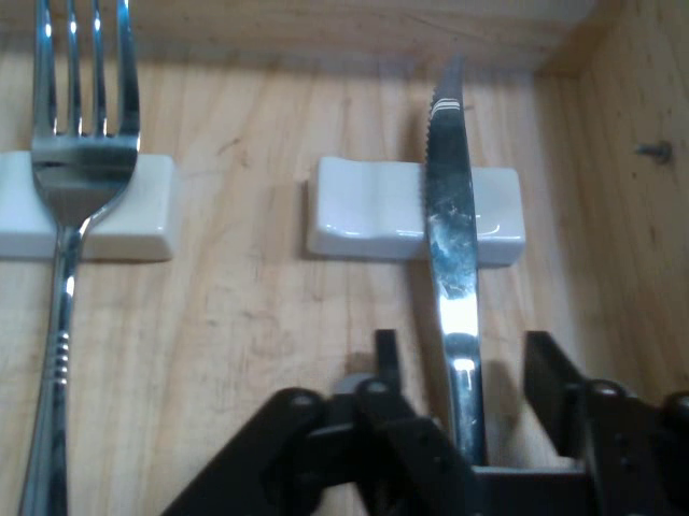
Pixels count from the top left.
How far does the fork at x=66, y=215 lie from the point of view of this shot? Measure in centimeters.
Its depth is about 20.1 centimeters.

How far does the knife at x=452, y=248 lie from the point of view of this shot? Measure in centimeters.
Its depth is about 21.5 centimeters.

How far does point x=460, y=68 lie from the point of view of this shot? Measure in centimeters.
Its depth is about 26.8 centimeters.

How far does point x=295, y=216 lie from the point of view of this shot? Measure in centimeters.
Its depth is about 23.4 centimeters.

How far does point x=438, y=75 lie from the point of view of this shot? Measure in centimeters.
Its depth is about 27.2 centimeters.

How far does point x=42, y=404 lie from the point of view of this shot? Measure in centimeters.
Its depth is about 18.1 centimeters.

